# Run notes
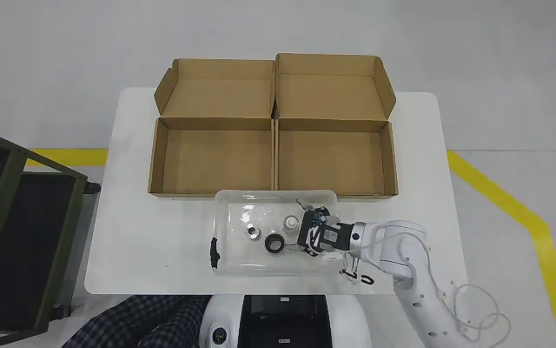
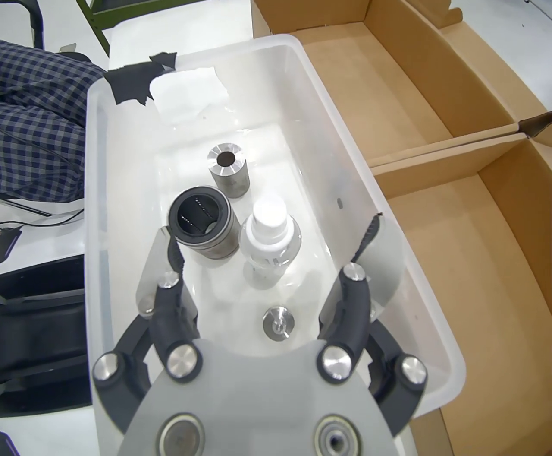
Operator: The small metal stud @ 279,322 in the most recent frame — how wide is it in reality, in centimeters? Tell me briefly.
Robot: 2.4 cm or so.
